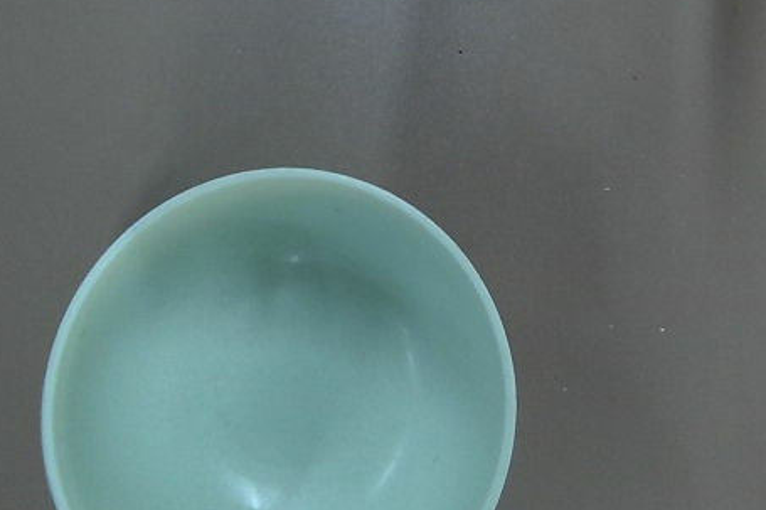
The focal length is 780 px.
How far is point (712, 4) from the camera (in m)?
0.31
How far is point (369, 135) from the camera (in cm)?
29.7
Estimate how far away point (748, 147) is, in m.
0.30
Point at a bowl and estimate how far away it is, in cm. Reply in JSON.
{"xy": [281, 381], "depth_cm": 27.4}
